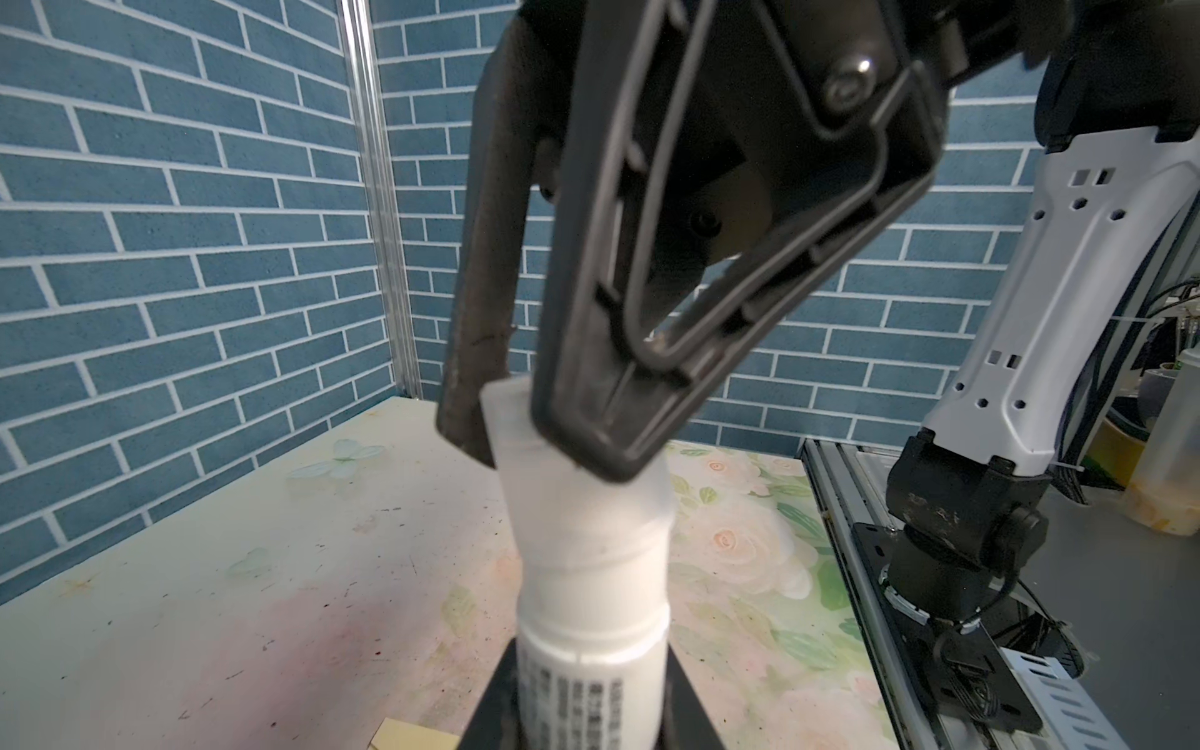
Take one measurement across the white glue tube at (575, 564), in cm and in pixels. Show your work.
Actual span ≈ 2.1 cm
Edge pixels: (523, 571), (667, 553)
Span in pixels = √((667 − 523)² + (571 − 553)²) = 145 px
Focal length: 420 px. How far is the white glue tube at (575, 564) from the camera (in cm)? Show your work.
Depth = focal length × actual span / span in pixels = 420 × 2.1 / 145 = 6.1 cm
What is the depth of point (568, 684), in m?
0.061
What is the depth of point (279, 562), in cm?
41.2
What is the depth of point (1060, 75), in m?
0.257
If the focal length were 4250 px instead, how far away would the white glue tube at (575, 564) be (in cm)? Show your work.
Depth = focal length × actual span / span in pixels = 4250 × 2.1 / 145 = 61.6 cm
